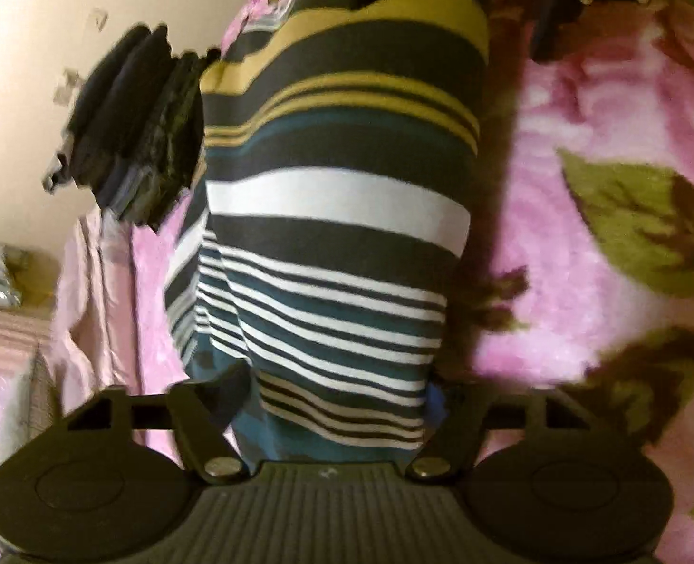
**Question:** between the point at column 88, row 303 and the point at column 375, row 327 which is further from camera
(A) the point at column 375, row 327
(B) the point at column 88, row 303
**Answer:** (B)

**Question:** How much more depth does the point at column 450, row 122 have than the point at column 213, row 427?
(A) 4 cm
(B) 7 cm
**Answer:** (A)

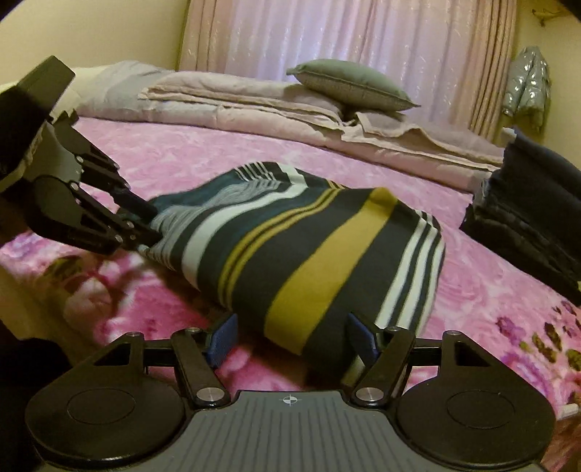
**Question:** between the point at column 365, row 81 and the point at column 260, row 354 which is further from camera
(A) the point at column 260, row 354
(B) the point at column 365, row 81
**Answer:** (B)

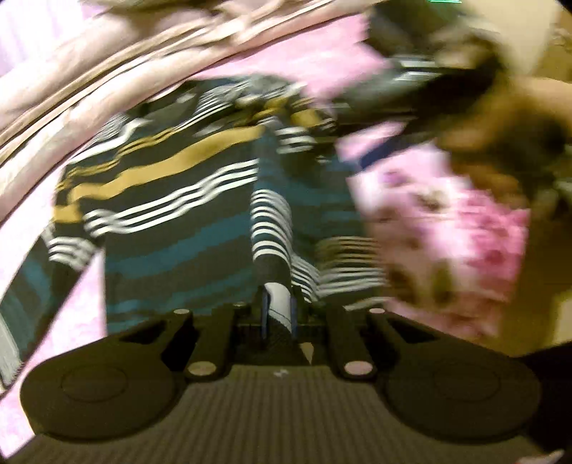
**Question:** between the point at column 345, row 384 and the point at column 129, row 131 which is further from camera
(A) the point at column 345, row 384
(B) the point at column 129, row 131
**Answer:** (B)

